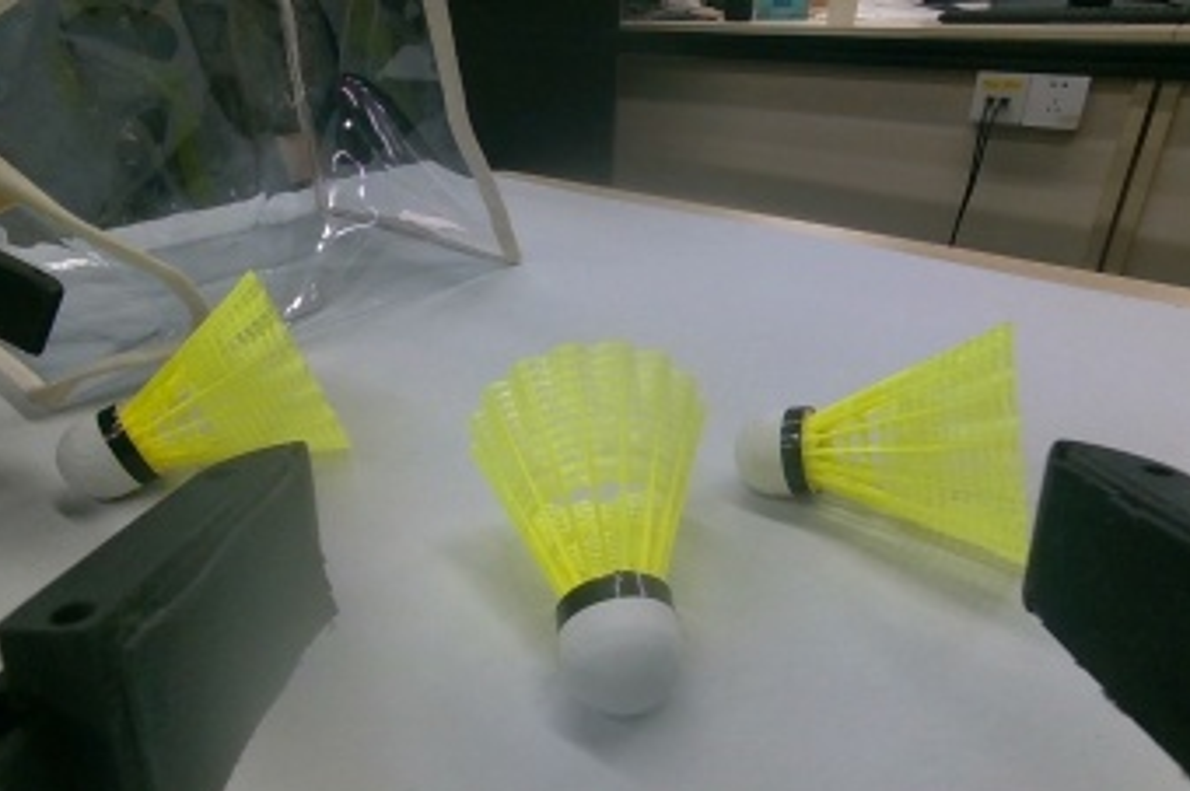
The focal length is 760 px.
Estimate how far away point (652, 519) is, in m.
0.178
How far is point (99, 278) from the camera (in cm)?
42.4
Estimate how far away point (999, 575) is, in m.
0.201
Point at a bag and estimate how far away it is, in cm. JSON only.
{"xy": [169, 145], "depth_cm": 30.8}
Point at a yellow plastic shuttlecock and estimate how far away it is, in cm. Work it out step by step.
Location: (586, 428)
Opposite edges: (588, 348), (588, 701)
Span in pixels = 701 - 348 = 353 px
Actual span ~ 8.2 cm
Depth = focal length * actual span / span in pixels = 760 * 8.2 / 353 = 17.7 cm
